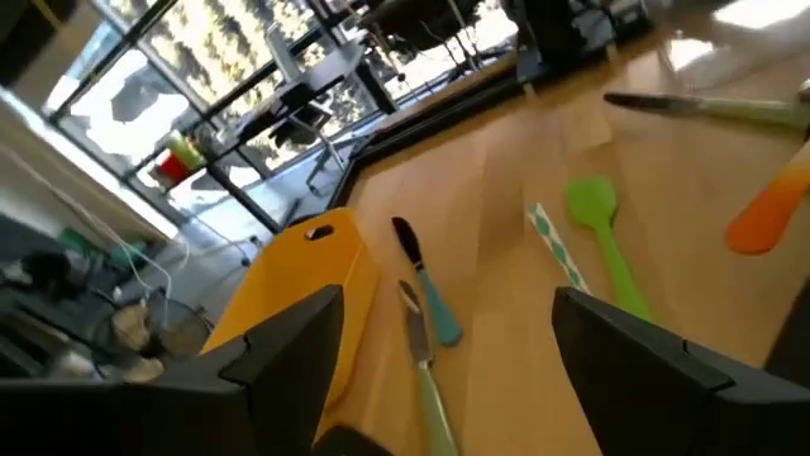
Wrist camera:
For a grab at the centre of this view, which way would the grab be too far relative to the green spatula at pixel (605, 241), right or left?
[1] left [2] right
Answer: 1
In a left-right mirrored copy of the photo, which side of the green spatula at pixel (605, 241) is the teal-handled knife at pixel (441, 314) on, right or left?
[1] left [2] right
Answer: 2
